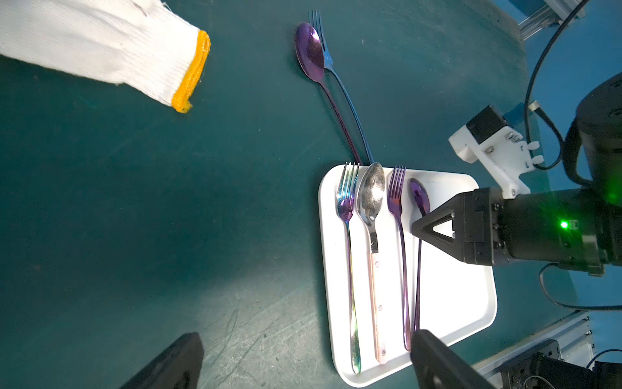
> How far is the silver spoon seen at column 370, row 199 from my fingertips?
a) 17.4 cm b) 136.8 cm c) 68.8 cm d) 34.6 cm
a
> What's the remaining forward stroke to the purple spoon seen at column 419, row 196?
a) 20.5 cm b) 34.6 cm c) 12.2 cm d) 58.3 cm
a
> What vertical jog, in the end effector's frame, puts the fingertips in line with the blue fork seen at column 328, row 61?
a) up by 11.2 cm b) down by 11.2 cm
a
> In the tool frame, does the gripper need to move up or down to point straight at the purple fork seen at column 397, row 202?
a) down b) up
a
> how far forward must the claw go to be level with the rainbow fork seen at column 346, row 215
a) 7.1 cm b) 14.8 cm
b
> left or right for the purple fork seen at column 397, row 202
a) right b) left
a
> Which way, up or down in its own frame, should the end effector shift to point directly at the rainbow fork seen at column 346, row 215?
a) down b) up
a
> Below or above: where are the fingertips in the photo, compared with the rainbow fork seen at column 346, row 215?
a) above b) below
b
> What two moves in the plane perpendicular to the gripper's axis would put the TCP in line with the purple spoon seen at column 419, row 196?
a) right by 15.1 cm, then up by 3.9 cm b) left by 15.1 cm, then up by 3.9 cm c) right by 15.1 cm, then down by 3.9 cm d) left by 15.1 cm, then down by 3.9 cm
c
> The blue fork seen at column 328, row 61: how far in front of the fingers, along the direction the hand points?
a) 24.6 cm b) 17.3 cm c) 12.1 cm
a
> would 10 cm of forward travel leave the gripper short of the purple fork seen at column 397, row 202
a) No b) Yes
b
